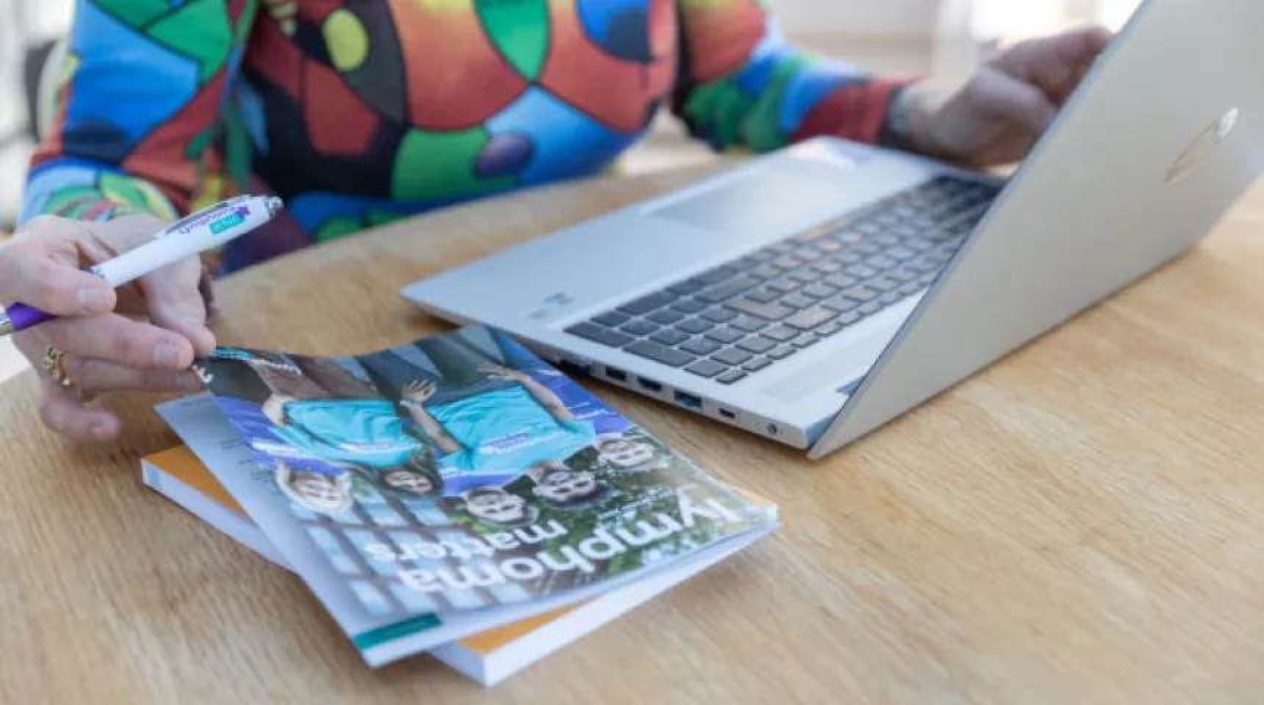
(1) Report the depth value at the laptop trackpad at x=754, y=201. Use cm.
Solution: 103.2 cm
